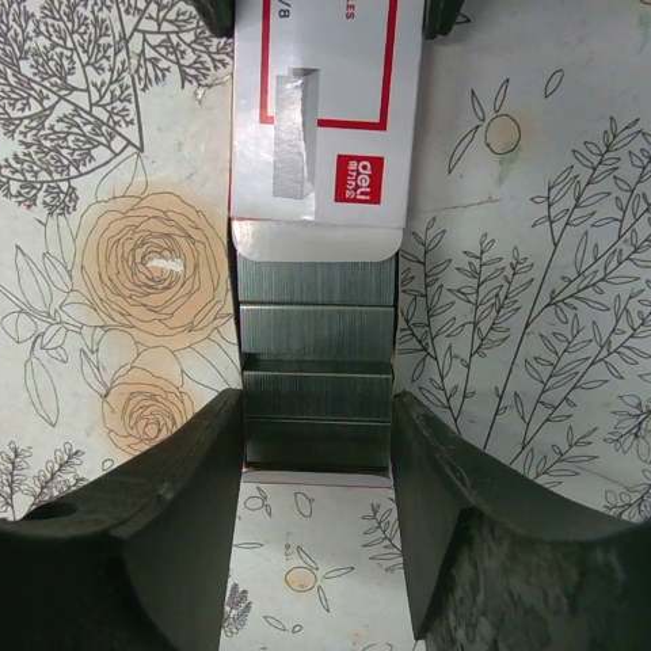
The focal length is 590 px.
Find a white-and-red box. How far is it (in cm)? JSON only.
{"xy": [328, 53], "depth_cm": 11.6}
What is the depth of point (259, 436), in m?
0.15
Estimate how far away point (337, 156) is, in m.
0.12
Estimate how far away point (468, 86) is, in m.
0.13
